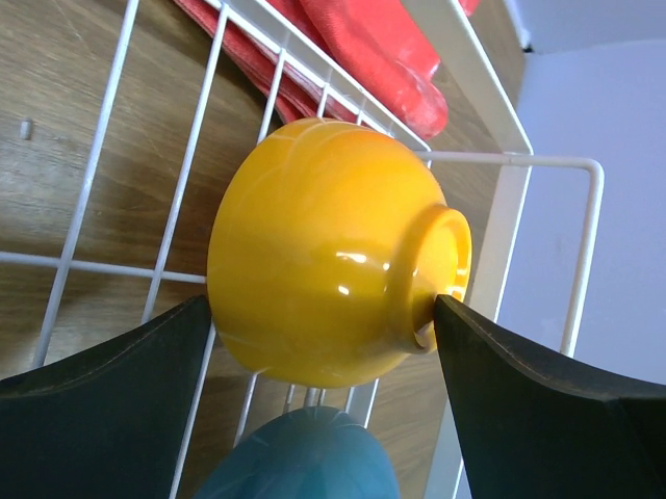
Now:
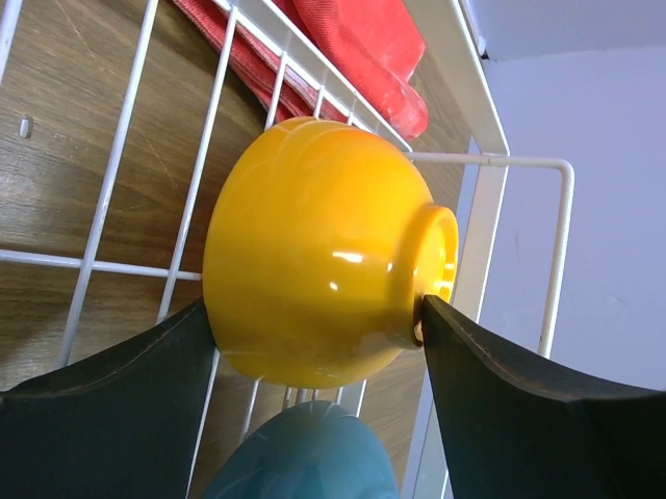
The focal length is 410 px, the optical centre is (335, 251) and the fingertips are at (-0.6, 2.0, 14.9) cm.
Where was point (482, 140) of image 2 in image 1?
[502, 139]
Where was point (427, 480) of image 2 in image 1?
[435, 496]
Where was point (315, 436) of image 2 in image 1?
[319, 440]
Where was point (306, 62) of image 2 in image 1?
[309, 61]
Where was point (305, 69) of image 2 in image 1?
[308, 67]
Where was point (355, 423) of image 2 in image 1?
[361, 434]
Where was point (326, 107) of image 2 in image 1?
[333, 104]
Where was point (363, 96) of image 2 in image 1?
[373, 94]
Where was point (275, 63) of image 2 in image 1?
[277, 61]
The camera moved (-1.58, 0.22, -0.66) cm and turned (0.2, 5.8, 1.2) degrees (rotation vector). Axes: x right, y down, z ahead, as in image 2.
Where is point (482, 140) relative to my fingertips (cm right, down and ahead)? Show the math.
In image 1: (502, 139)
Lens distortion: small
Without the rotation = (502, 139) rotated by (-0.2, -5.8, -1.2) degrees = (453, 141)
Disparity in x = 453 - 482 = -29 px
Pixels from centre = 453 - 335 = 118 px
Depth = (focal length * move right - pixels from centre * move ahead) / disparity = (410 * (-1.58) - 118 * (-0.66)) / (-29) = (-647.8 - (-77.88)) / (-29) = -569.92 / (-29) = 19.7 cm
Right of the camera = (x - centre x) * depth / focal length = (482 - 335) * 19.7 / 410 = 7.1 cm
Down from the camera = (y - centre y) * depth / focal length = (140 - 251) * 19.7 / 410 = -5.3 cm
Offset = (right, down, depth) - fingertips = (7.1, -5.3, 19.7) - (-0.6, 2.0, 14.9) = (7.7, -7.3, 4.8) cm
If I closed now, would that point be between the fingertips? no
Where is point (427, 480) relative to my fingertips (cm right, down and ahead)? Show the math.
In image 1: (435, 496)
Lens distortion: small
Without the rotation = (435, 496) rotated by (-0.2, -5.8, -1.2) degrees = (397, 491)
Disparity in x = 397 - 427 = -30 px
Pixels from centre = 397 - 335 = 62 px
Depth = (focal length * move right - pixels from centre * move ahead) / disparity = (410 * (-1.58) - 62 * (-0.66)) / (-30) = (-647.8 - (-40.92)) / (-30) = -606.88 / (-30) = 20.2 cm
Right of the camera = (x - centre x) * depth / focal length = (427 - 335) * 20.2 / 410 = 4.5 cm
Down from the camera = (y - centre y) * depth / focal length = (480 - 251) * 20.2 / 410 = 11.3 cm
Offset = (right, down, depth) - fingertips = (4.5, 11.3, 20.2) - (-0.6, 2.0, 14.9) = (5.1, 9.3, 5.3) cm
If I closed now, would that point be between the fingertips? no
